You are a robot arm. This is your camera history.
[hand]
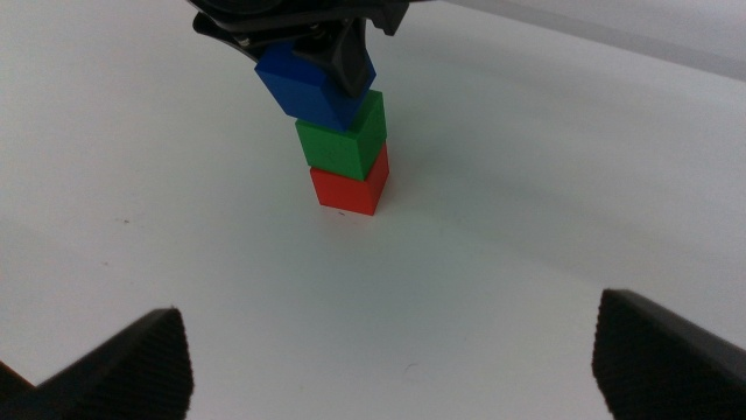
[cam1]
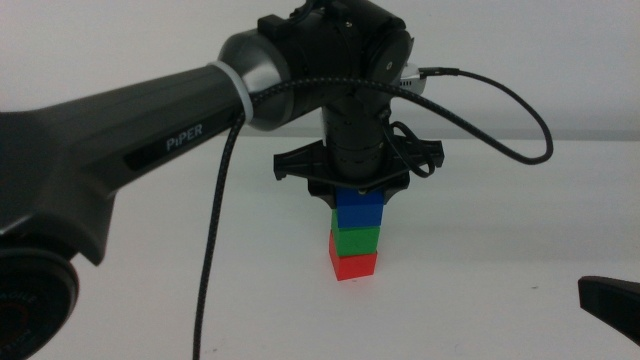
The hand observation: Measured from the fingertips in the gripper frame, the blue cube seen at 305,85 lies 0.05 meters left, 0.03 meters up and 0.22 meters forward.
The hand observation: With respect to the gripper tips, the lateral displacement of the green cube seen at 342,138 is 0.03 meters left.
